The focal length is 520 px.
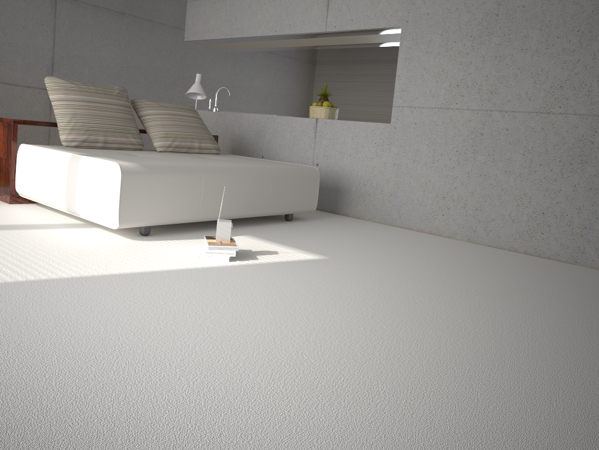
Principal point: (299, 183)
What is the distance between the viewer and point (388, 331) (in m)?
2.27

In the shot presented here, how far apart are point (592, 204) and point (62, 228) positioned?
13.1 feet

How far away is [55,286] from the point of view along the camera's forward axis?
243 centimetres

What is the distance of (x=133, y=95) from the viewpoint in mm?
7775

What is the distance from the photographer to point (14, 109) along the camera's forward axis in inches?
257

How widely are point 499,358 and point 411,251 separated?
1.94 meters

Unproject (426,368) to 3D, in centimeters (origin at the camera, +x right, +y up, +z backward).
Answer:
(47, -69, -192)

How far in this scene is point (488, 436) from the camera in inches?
59.1

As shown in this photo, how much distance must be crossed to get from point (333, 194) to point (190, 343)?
382cm

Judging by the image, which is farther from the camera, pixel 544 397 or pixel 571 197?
pixel 571 197

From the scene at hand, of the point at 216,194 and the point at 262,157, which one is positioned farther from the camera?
the point at 262,157

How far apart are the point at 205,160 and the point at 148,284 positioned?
2.01 metres

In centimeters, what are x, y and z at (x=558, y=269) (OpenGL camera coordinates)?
(195, -64, -389)

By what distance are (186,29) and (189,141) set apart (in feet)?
8.96

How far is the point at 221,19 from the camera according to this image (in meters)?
6.78

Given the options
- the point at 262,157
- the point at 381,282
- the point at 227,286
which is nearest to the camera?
the point at 227,286

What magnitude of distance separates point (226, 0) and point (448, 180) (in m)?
3.82

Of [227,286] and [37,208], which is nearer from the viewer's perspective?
[227,286]

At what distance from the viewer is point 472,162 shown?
4.66m

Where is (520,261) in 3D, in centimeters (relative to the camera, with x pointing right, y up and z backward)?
(172, -61, -403)

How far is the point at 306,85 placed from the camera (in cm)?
1080

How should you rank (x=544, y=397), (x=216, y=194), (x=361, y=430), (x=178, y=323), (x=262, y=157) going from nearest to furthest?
(x=361, y=430), (x=544, y=397), (x=178, y=323), (x=216, y=194), (x=262, y=157)

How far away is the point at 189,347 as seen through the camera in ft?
6.26
